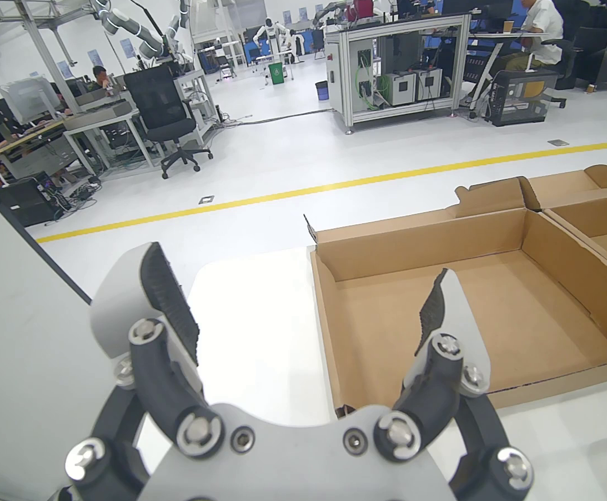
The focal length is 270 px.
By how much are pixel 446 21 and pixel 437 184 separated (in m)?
1.725

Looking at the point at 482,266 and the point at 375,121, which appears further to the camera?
the point at 375,121

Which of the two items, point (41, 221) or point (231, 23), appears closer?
point (41, 221)

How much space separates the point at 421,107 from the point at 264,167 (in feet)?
5.909

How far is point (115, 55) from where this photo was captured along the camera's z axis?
150.31 inches

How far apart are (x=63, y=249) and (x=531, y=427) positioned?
2.862 meters

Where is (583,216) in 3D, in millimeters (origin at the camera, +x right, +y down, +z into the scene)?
(410, -50, 368)

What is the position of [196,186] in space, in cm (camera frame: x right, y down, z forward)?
(-103.2, -62.1, 254.6)

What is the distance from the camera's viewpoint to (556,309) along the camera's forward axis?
0.309m

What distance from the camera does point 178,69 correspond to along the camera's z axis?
3.127 m

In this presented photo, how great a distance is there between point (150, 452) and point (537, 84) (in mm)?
3626

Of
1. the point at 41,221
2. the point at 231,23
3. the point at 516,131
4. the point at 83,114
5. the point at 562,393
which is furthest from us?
the point at 231,23

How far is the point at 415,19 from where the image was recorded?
236.3cm

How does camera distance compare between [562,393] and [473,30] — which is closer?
[562,393]

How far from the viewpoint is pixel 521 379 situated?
0.847 feet

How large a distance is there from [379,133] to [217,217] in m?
1.895

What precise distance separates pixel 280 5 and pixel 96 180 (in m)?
5.101

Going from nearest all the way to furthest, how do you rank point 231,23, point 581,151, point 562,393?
1. point 562,393
2. point 581,151
3. point 231,23

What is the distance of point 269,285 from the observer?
1.418 ft

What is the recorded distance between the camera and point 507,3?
206.7 cm

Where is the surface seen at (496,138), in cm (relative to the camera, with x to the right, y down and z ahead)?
(170.4, -98.8, 230.3)

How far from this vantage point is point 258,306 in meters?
0.403

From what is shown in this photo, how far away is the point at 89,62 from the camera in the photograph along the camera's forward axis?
3.730 m
